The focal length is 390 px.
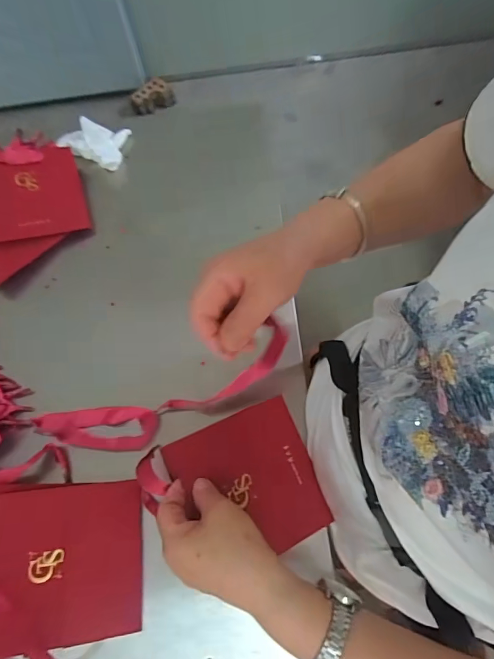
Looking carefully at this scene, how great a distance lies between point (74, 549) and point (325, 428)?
278mm

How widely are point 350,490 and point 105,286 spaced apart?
0.392 meters

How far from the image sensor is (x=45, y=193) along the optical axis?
0.560 metres

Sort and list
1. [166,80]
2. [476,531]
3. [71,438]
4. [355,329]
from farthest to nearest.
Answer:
1. [166,80]
2. [355,329]
3. [71,438]
4. [476,531]

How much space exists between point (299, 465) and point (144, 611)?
209 mm

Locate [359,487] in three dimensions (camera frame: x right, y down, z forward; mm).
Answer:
(97, 138, 332)

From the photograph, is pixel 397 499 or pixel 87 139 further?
pixel 87 139

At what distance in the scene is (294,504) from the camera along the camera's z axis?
1.270 ft

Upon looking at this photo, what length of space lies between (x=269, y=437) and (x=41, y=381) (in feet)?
0.963

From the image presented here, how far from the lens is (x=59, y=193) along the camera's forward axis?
1.869 feet

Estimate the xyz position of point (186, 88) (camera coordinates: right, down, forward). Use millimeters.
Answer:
(-275, -1080, 1849)

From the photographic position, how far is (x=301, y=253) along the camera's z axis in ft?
0.955

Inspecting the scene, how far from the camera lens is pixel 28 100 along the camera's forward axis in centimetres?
191.7

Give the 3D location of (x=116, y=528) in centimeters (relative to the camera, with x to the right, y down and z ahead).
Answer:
(-13.6, 20.8, 39.5)

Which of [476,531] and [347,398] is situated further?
[347,398]

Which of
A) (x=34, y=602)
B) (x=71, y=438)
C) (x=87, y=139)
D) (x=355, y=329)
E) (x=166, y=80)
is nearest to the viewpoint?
(x=34, y=602)

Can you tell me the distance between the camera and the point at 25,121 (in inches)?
78.79

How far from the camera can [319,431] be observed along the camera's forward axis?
39.6cm

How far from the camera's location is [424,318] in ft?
0.771

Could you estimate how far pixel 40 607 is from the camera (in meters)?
0.349

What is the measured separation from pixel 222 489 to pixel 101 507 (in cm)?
14.0

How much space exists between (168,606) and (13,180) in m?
0.568
